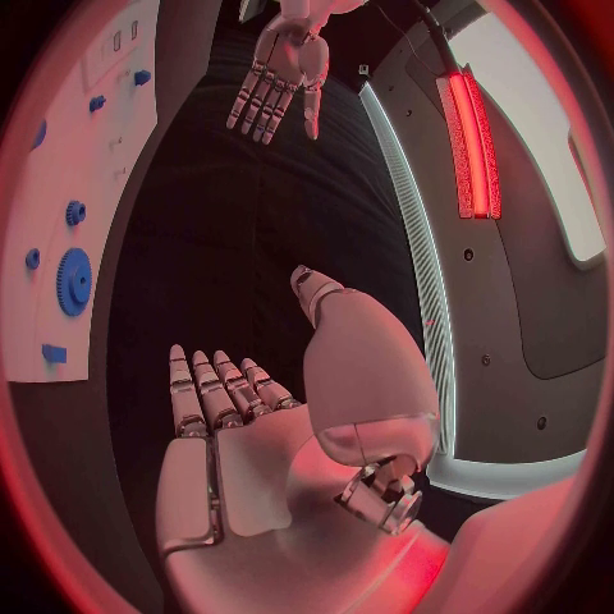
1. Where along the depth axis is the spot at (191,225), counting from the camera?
47.9 centimeters
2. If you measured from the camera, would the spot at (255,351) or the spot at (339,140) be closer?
The spot at (255,351)
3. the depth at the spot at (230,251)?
54.3 centimeters
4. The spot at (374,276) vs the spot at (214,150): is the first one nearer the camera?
No
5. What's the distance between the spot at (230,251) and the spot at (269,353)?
30.2 centimeters
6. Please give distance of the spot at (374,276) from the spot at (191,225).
87.0 centimeters
